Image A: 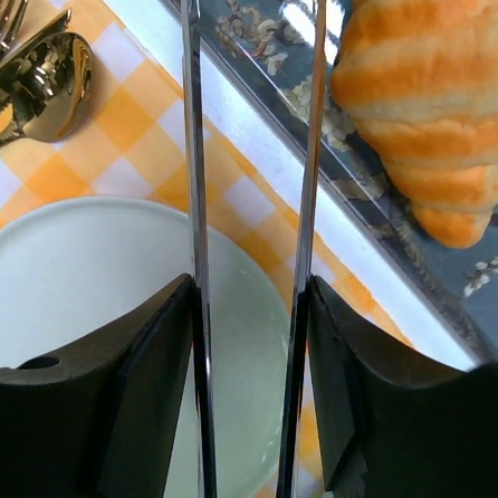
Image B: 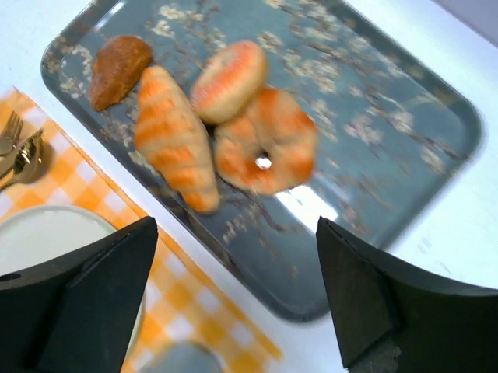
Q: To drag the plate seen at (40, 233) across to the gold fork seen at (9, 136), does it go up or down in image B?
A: Up
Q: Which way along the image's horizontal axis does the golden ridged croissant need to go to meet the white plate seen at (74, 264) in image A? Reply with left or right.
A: Left
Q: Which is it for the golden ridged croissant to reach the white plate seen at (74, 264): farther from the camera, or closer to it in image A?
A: Farther
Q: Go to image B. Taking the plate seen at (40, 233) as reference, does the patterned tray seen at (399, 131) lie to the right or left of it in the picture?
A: Right
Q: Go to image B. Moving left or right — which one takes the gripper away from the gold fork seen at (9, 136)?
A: Right
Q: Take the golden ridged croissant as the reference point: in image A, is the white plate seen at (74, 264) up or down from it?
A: Down
